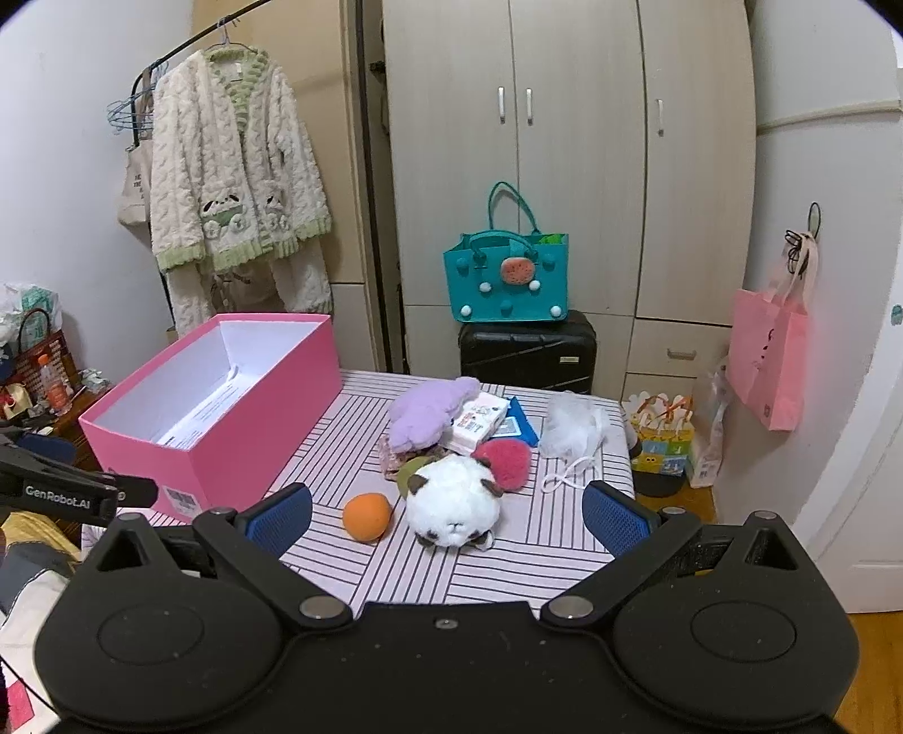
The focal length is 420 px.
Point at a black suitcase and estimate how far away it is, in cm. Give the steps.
Pixel: (527, 350)
Opposite edges: (457, 340), (596, 354)
Span in pixels = √((596 − 457)² + (354 − 340)²) = 140 px
Physical span ≈ 35.2 cm
Depth = focal length × physical span / span in pixels = 420 × 35.2 / 140 = 105.6 cm
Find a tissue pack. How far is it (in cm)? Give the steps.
Pixel: (477, 420)
Opposite edges: (461, 413), (492, 434)
Span in pixels = √((492 − 461)² + (434 − 413)²) = 37 px
Physical span ≈ 3.9 cm
Depth = focal length × physical span / span in pixels = 420 × 3.9 / 37 = 44.3 cm
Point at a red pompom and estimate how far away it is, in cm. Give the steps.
Pixel: (505, 461)
Opposite edges: (491, 440), (525, 481)
Span in pixels = √((525 − 491)² + (481 − 440)²) = 53 px
Physical span ≈ 5.3 cm
Depth = focal length × physical span / span in pixels = 420 × 5.3 / 53 = 42.0 cm
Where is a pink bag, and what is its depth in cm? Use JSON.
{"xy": [771, 355], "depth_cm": 72.2}
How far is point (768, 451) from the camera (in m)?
0.801
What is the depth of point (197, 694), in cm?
3.4
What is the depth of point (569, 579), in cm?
30.8
